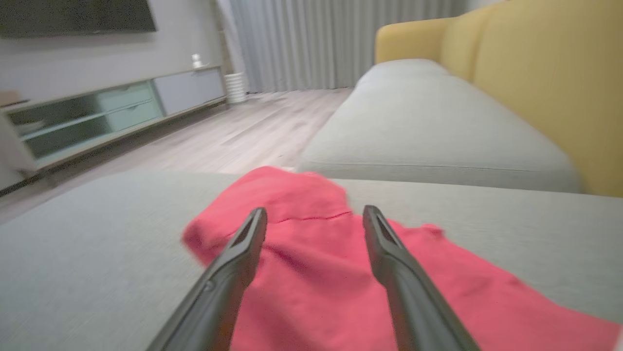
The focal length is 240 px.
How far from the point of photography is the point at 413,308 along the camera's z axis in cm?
6.2

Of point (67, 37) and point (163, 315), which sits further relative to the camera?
point (67, 37)

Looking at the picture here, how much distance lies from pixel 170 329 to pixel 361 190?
283 mm

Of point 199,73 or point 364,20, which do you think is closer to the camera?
point 199,73

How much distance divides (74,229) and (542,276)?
0.517 m

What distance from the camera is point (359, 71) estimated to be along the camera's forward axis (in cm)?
327.8

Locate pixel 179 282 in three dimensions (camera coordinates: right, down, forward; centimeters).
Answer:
(-11.6, 7.7, 20.9)

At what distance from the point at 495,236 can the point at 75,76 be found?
263.4cm

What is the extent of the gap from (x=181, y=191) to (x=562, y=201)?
0.503m

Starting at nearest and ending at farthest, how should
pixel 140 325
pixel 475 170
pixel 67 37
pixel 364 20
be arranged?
pixel 140 325, pixel 475 170, pixel 67 37, pixel 364 20

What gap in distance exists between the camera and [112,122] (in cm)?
174.6

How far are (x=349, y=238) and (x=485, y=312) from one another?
114mm

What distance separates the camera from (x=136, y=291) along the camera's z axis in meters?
0.207

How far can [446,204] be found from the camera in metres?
0.274

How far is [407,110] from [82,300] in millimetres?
727

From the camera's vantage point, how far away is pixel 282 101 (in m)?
3.058

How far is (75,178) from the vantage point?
153.9 centimetres

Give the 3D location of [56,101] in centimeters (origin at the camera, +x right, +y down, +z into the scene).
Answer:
(-162.3, -59.3, 143.7)

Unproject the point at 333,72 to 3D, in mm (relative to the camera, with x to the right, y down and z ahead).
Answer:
(305, -1735, 3378)

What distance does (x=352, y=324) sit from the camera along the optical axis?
153mm

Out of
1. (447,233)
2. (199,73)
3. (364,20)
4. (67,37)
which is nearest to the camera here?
(447,233)

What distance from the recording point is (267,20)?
3.255 metres

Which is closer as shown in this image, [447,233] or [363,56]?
[447,233]
